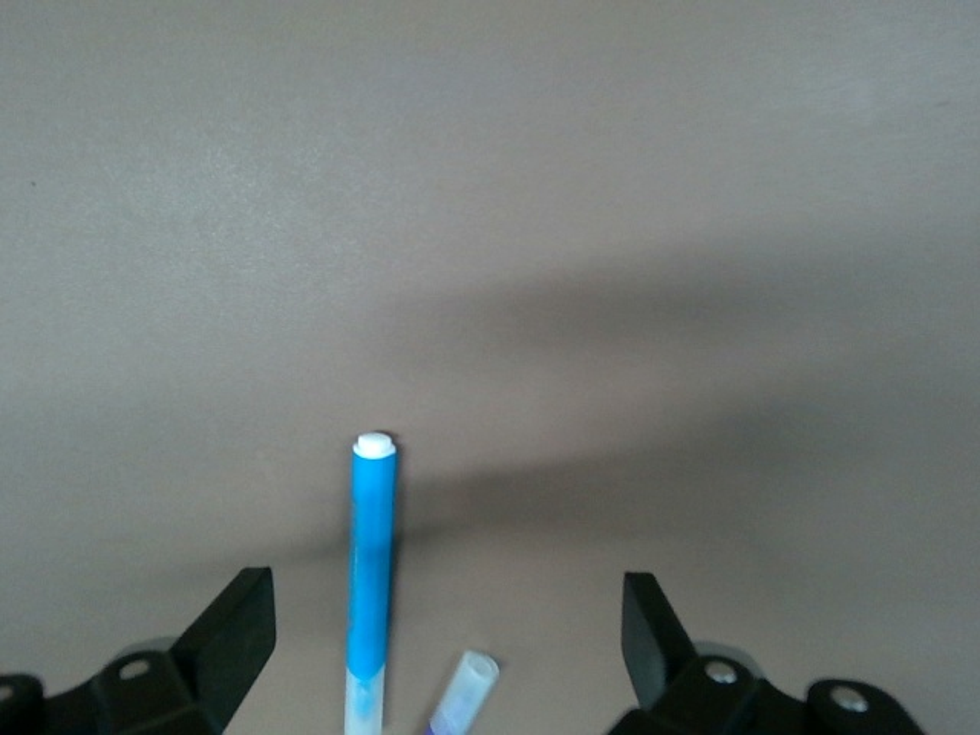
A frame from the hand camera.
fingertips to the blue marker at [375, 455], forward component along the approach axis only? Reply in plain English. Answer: Projected onto the approach axis, the distance from the fingertips to the blue marker at [375, 455] comes to 5.8 cm.
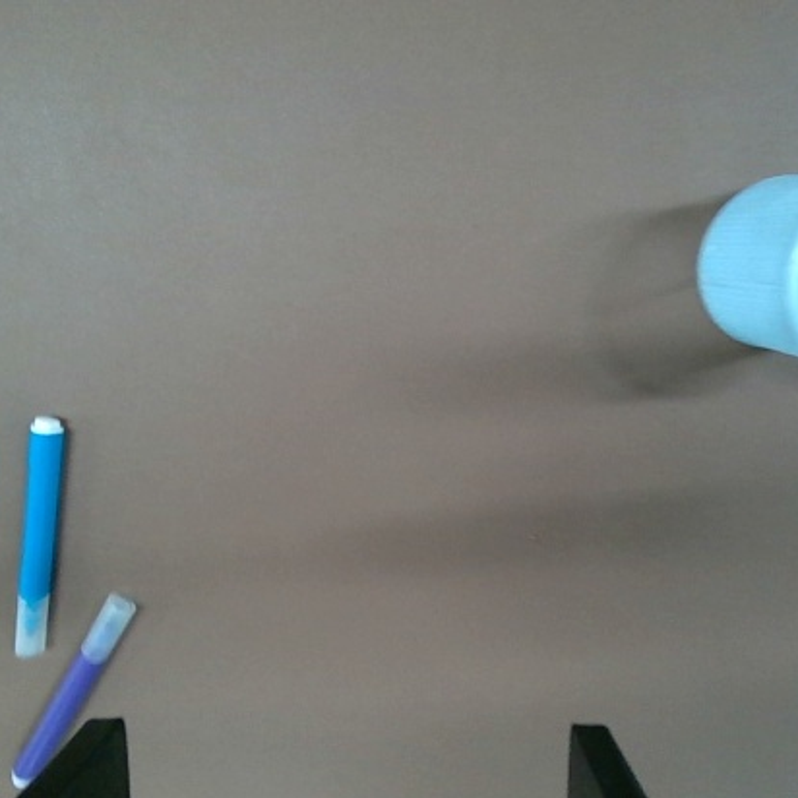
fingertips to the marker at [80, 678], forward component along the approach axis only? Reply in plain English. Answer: Projected onto the approach axis, the distance from the fingertips to the marker at [80, 678] comes to 24.2 cm.
